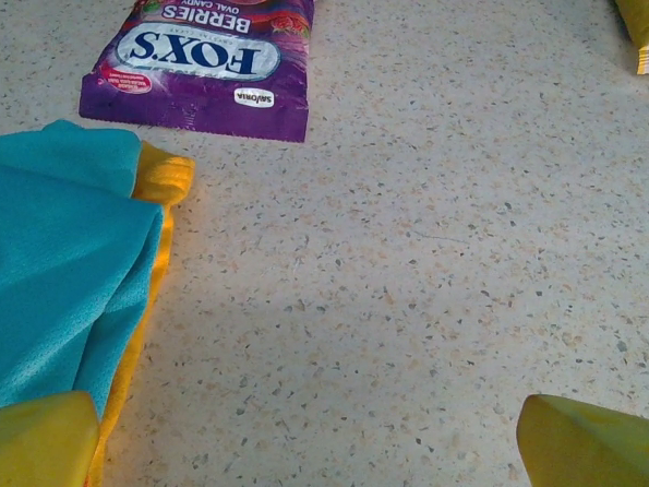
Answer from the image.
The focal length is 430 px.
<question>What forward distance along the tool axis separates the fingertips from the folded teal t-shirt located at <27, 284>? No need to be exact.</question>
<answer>About 4 centimeters</answer>
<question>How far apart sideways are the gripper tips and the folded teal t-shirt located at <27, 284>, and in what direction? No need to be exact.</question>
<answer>Left by 8 centimeters</answer>
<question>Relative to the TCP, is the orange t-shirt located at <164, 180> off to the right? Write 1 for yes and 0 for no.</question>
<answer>0</answer>
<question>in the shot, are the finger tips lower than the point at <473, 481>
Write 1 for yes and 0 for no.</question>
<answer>0</answer>
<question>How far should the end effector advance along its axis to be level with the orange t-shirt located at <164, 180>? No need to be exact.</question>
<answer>About 13 centimeters</answer>
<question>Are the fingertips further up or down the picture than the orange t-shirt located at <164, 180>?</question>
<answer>Down</answer>
